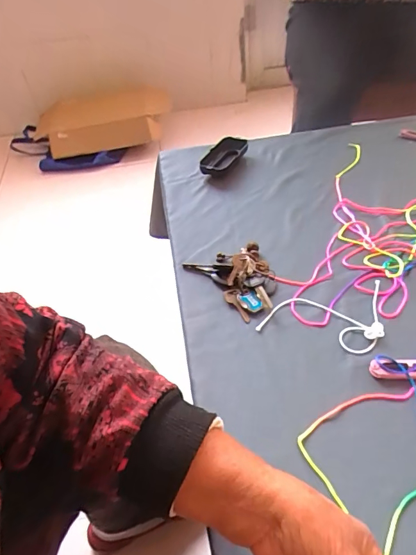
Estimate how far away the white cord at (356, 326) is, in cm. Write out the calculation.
Endpoints: (255, 329), (376, 303)
Physical size ≈ 14.7 cm
Size in pixels = √((376 - 255)² + (329 - 303)²) = 124 px
Focal length ≈ 420 px
Depth = focal length · physical size / size in pixels = 420 · 14.7 / 124 = 49.8 cm
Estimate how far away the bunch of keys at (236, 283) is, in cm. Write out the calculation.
Endpoints: (216, 254), (250, 319)
Physical size ≈ 9.4 cm
Size in pixels = √((250 - 216)² + (319 - 254)²) = 73 px
Depth = focal length · physical size / size in pixels = 420 · 9.4 / 73 = 54.1 cm
